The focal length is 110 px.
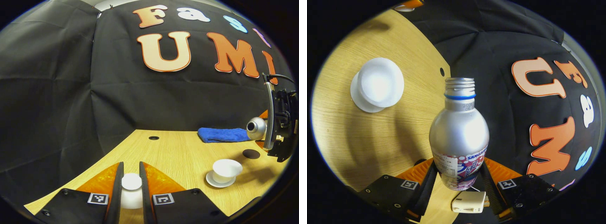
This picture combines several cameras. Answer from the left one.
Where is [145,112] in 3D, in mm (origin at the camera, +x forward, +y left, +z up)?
(682, 23, 0)

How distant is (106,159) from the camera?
0.335m

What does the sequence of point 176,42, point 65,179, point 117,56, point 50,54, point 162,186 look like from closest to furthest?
point 162,186, point 50,54, point 65,179, point 176,42, point 117,56

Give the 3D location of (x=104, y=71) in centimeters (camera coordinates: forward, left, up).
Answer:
(63.0, 27.1, 29.3)

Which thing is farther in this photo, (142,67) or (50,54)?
(142,67)

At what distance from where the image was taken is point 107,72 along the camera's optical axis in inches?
24.92

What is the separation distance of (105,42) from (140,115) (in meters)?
0.625

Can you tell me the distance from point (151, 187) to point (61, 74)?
587 mm

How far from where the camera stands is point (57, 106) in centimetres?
37.9

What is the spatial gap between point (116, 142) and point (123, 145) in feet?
0.832

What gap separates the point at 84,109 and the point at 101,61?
37.1 cm

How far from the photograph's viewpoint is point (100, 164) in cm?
29.9

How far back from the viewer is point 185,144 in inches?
19.39

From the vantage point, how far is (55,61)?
332mm

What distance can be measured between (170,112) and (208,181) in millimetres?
497

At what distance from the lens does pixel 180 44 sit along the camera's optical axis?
54.4 cm

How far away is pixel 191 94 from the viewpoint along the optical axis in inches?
24.20

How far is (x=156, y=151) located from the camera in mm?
437

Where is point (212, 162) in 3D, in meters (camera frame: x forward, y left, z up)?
(0.318, -0.233, -0.194)

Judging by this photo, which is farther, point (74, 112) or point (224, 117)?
point (224, 117)

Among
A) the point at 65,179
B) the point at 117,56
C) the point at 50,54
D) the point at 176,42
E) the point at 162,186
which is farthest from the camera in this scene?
the point at 117,56

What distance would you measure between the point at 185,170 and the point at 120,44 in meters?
0.819

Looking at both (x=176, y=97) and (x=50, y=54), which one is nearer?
(x=50, y=54)
